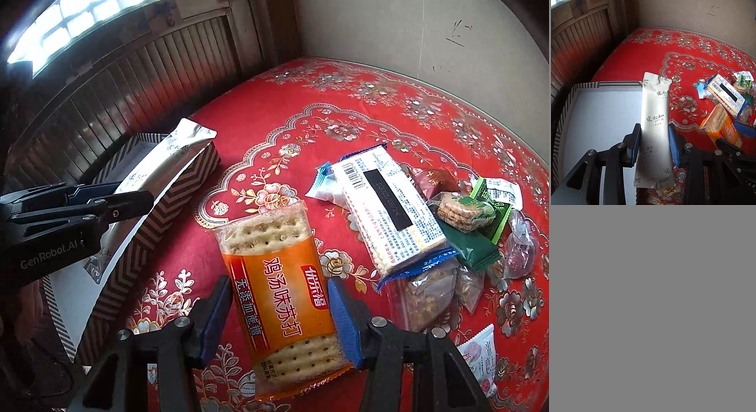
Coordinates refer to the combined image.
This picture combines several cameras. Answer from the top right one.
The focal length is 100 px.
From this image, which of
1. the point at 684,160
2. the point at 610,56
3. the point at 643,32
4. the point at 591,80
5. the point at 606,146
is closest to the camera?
the point at 684,160

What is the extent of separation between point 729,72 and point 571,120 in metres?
0.56

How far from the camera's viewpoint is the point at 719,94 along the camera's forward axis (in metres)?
0.20

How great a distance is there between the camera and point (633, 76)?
27.9 cm

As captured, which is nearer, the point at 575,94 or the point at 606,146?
the point at 606,146

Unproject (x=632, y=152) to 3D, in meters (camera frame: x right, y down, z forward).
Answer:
(-0.017, 0.039, 0.071)

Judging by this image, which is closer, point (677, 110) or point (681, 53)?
point (677, 110)

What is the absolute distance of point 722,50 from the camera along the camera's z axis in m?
0.38

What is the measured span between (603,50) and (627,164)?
459 mm

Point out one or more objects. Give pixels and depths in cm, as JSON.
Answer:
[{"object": "long silver packet", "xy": [655, 107], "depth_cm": 11.7}, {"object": "open striped box", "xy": [598, 84], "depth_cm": 22.8}]

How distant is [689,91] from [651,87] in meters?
0.15

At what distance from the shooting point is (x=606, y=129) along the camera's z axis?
0.20 m

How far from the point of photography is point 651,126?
107 millimetres

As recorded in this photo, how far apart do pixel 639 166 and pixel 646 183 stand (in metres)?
0.02

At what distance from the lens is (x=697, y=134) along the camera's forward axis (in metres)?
0.19

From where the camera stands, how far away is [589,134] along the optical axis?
0.631 ft

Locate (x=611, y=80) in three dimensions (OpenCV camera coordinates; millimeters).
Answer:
(-125, -64, 275)

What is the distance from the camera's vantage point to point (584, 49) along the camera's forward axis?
0.26 metres
